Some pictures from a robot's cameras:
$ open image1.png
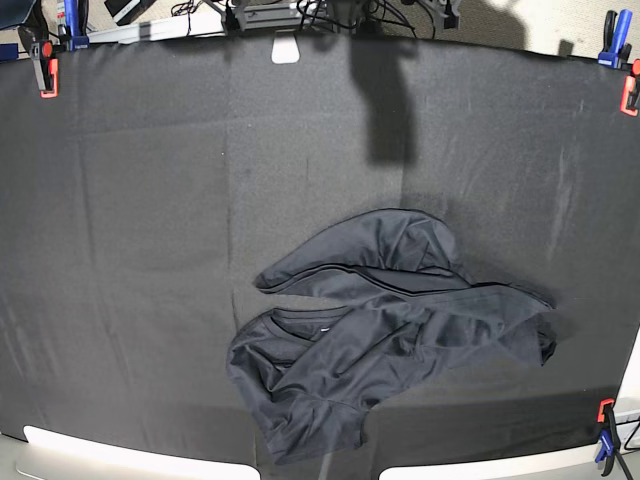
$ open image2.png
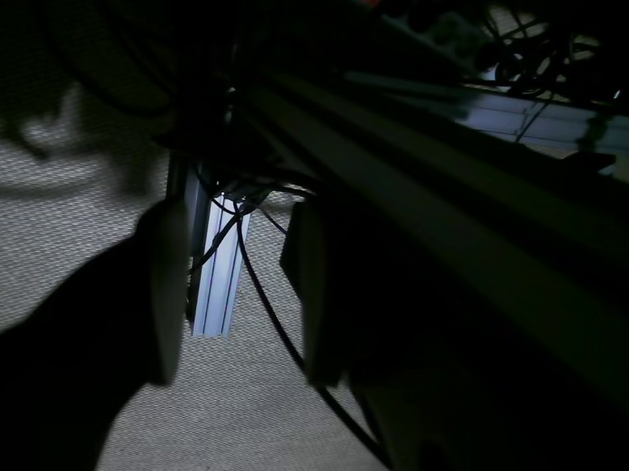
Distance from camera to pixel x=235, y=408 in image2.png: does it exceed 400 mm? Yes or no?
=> Yes
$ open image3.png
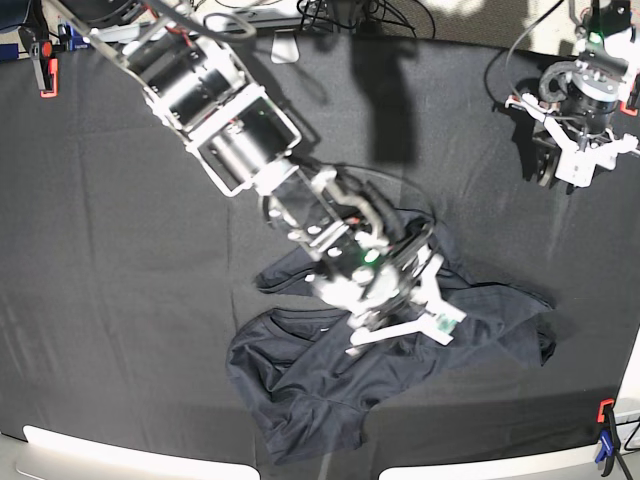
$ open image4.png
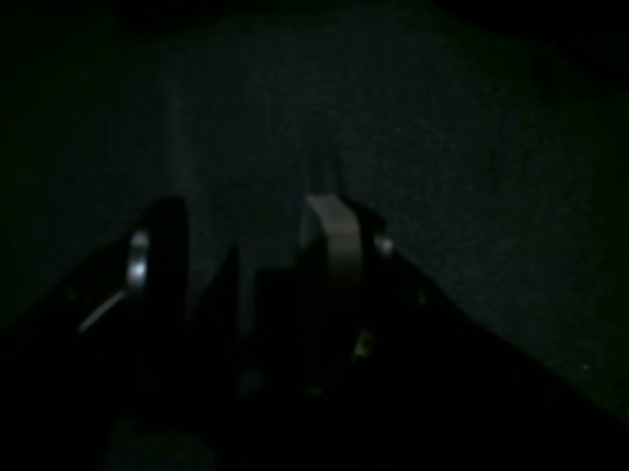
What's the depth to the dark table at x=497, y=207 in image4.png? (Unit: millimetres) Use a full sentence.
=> The dark table at x=497, y=207 in image4.png appears at a camera distance of 192 mm.
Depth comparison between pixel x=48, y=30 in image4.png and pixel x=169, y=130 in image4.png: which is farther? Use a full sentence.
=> Of pixel x=48, y=30 in image4.png and pixel x=169, y=130 in image4.png, the one sitting further away is pixel x=48, y=30 in image4.png.
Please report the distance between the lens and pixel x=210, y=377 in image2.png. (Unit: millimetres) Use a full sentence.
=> The distance between the lens and pixel x=210, y=377 in image2.png is 845 mm.
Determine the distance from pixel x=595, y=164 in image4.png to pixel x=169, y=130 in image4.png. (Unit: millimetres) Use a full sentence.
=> A straight line from pixel x=595, y=164 in image4.png to pixel x=169, y=130 in image4.png would be 207 mm long.
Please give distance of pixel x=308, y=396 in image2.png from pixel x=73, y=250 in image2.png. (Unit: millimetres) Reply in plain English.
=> Straight-line distance, pixel x=308, y=396 in image2.png to pixel x=73, y=250 in image2.png: 568 mm.
